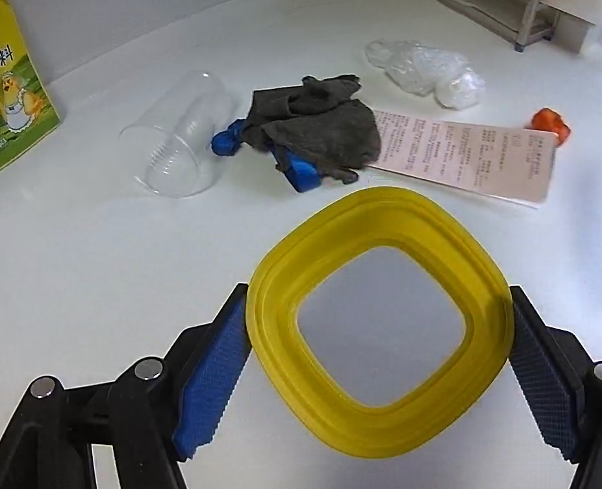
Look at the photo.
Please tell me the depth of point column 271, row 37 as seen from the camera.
16in
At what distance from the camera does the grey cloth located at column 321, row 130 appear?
10in
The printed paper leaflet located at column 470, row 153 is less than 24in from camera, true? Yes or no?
Yes
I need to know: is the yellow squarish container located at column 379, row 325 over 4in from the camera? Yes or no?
Yes
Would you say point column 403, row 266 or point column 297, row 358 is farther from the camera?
Point column 403, row 266
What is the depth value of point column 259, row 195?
11in
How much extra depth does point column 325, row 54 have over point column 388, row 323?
6in
